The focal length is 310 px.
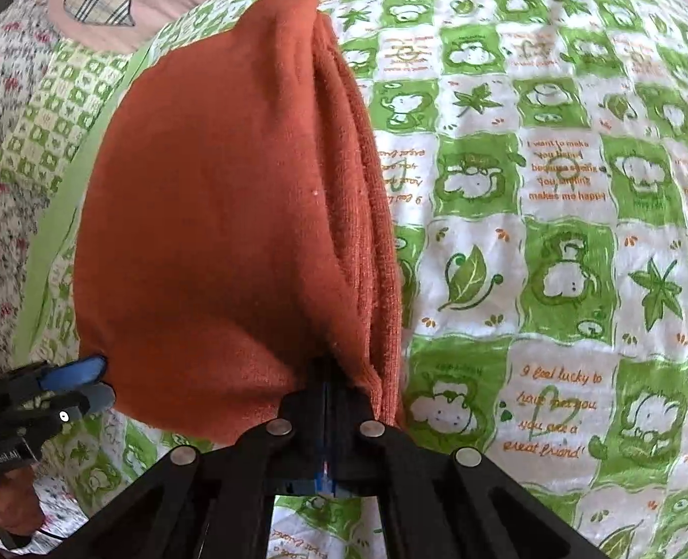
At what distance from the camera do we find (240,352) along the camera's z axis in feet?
0.396

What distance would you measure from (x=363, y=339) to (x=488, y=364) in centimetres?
4.5

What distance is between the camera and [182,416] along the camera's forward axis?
0.412ft

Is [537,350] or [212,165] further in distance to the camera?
[212,165]

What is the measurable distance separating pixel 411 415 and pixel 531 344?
50 millimetres

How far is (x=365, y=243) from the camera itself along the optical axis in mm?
115

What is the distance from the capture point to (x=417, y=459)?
65 mm

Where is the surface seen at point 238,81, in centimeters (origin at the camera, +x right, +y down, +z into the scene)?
(-5.8, -11.3, 14.1)

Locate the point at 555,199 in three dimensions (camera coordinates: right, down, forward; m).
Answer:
(0.085, -0.033, 0.099)

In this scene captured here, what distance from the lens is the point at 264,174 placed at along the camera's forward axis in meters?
0.119

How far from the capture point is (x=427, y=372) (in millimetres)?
106

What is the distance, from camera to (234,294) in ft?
0.401

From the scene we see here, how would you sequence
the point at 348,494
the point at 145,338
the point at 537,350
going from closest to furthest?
the point at 348,494, the point at 537,350, the point at 145,338

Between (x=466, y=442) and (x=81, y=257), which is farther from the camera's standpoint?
(x=81, y=257)

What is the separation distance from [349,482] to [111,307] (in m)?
0.172

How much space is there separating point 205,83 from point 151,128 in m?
0.047

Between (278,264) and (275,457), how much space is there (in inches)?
2.73

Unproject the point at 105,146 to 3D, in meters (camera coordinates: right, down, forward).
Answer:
(-0.196, -0.114, 0.181)

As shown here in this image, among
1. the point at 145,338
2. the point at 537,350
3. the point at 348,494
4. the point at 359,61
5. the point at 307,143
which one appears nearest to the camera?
the point at 348,494

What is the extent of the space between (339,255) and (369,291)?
17mm

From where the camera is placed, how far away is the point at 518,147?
113 mm

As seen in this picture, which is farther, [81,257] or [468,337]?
[81,257]

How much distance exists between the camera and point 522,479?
7.2 cm
